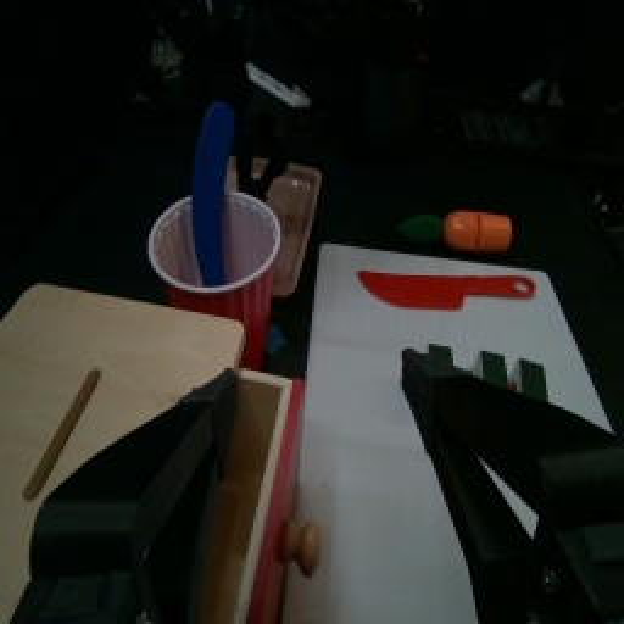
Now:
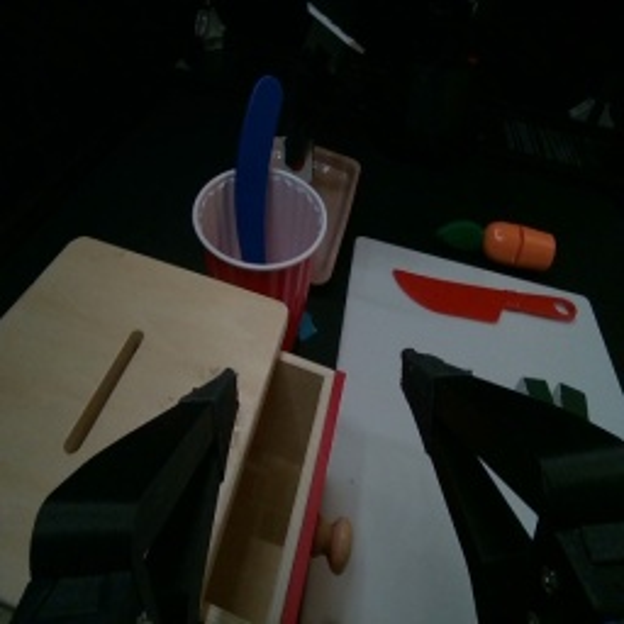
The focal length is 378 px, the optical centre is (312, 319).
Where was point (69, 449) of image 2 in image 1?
[30, 495]
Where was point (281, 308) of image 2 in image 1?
[237, 327]
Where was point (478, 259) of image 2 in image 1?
[440, 249]
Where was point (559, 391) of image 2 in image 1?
[518, 366]
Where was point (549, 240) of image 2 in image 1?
[506, 222]
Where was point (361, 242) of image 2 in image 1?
[325, 249]
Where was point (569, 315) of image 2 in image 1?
[529, 292]
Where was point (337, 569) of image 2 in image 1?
[307, 572]
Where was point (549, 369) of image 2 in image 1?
[512, 346]
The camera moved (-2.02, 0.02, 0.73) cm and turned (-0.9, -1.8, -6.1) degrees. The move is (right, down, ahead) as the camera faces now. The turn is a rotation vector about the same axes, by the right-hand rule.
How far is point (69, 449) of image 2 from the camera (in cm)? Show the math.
Match in image 1: (30, 495)
Lens distortion: small, but non-square pixels can throw off triangulation
Depth by eye ≈ 16.7 cm
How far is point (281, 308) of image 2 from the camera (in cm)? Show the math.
Match in image 1: (237, 327)
Lens distortion: small
Corrected for the turn = (237, 327) rotated by (0.9, 1.8, 6.1) degrees = (249, 314)
Disparity in x = 249 - 281 = -32 px
Pixels from centre = 249 - 312 = -63 px
Depth = (focal length × move right - pixels from centre × move ahead) / disparity = (378 × (-2.02) - (-63) × 0.73) / (-32) = (-763.56 - (-45.99)) / (-32) = -717.57 / (-32) = 22.4 cm
